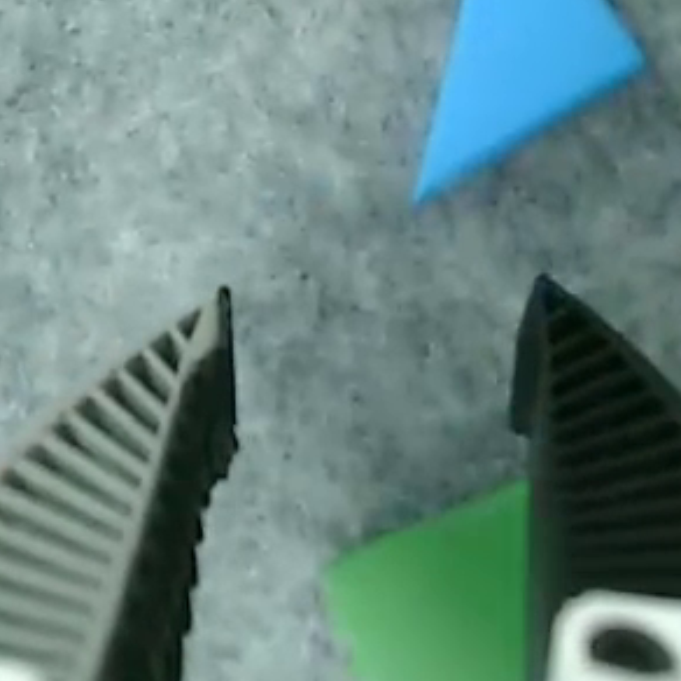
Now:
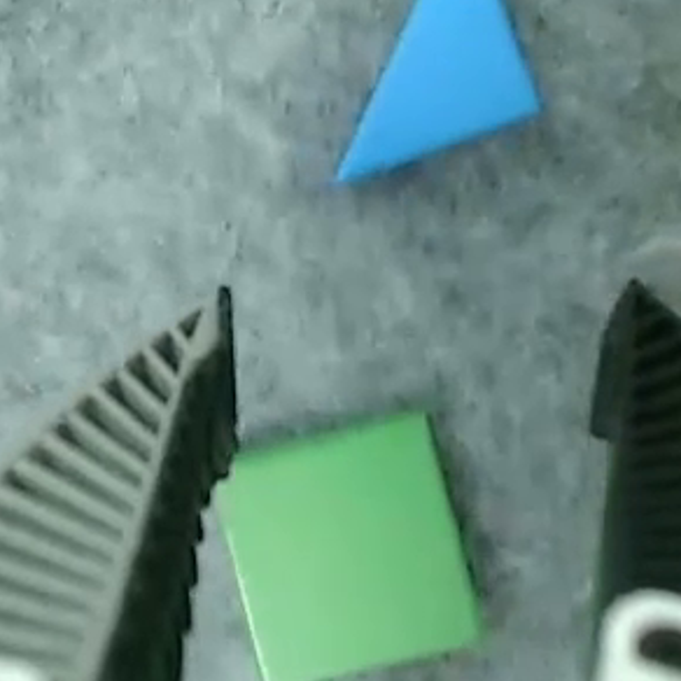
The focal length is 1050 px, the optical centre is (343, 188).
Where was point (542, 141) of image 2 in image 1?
[660, 108]
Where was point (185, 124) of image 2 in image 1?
[235, 167]
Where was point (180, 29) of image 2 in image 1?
[214, 63]
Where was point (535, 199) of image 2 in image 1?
[664, 176]
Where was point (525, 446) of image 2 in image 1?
out of view
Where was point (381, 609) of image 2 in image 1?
out of view
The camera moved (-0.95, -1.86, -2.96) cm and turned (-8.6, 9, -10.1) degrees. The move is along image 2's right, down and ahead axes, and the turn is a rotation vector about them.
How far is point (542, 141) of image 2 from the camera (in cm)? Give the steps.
Match in image 1: (660, 108)
Lens distortion: small
Without the rotation = (660, 108) rotated by (8.6, -9, 10.1) degrees = (514, -5)
Shift in y = -5 - 141 = -146 px
Pixels from centre = -5 - 188 = -193 px
Depth = (focal length * move down - pixels from centre * move ahead) / shift = (1050 * (-1.86) - (-193) * (-2.96)) / (-146) = (-1953 - 571.28) / (-146) = -2524.28 / (-146) = 17.3 cm
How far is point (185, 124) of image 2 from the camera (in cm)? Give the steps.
Match in image 1: (235, 167)
Lens distortion: small
Without the rotation = (235, 167) rotated by (8.6, -9, 10.1) degrees = (82, -29)
Shift in y = -29 - 124 = -153 px
Pixels from centre = -29 - 188 = -217 px
Depth = (focal length * move down - pixels from centre * move ahead) / shift = (1050 * (-1.86) - (-217) * (-2.96)) / (-153) = (-1953 - 642.32) / (-153) = -2595.32 / (-153) = 17.0 cm
